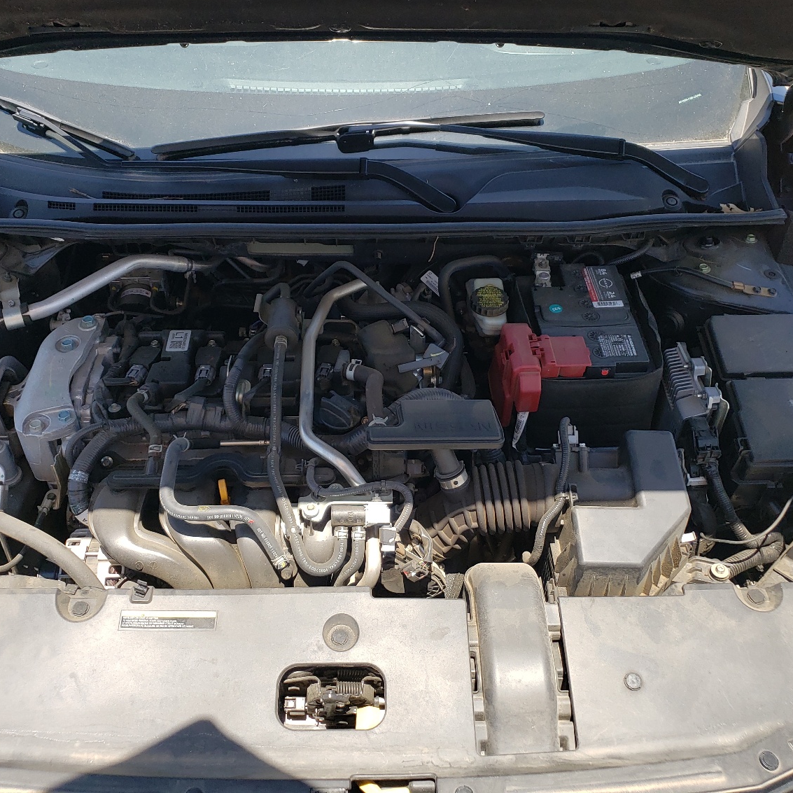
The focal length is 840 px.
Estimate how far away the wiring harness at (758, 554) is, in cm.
104.0
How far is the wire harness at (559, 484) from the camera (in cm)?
115.2
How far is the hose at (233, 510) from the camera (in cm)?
113.2
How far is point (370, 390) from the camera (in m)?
1.19
